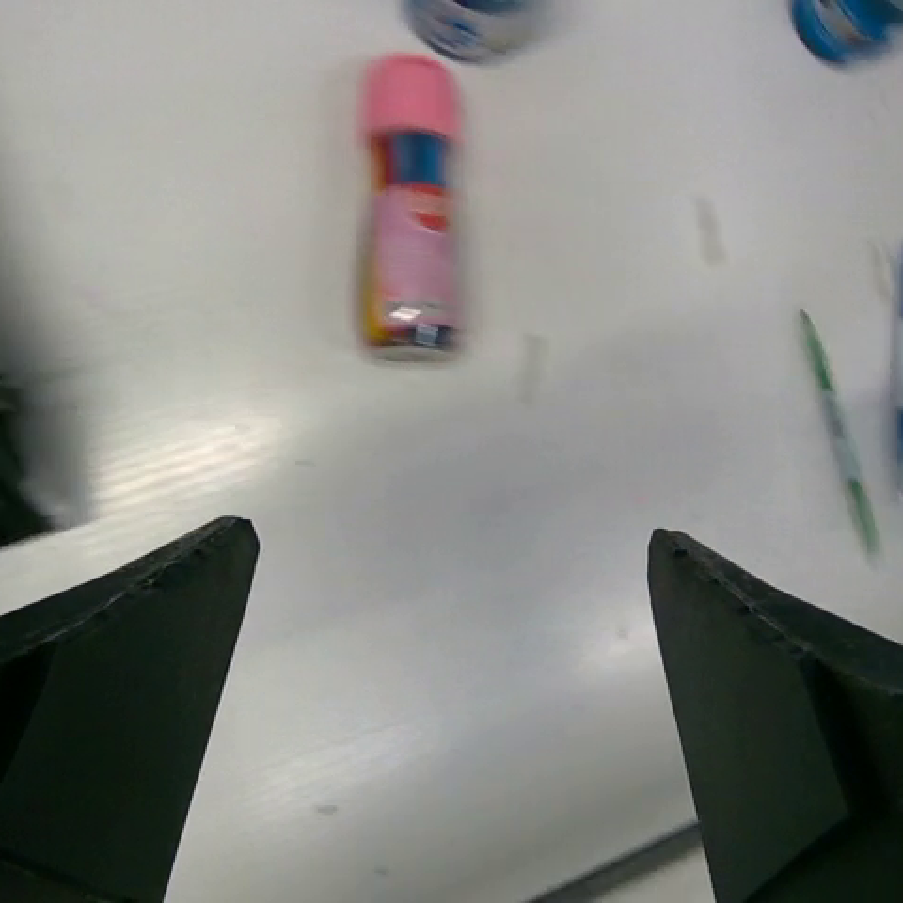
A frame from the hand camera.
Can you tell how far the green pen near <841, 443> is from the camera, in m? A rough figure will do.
About 0.40 m
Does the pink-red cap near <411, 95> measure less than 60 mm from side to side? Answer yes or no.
Yes
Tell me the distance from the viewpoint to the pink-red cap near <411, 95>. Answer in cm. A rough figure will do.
About 31 cm
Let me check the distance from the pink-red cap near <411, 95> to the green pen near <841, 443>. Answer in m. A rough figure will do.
About 0.28 m
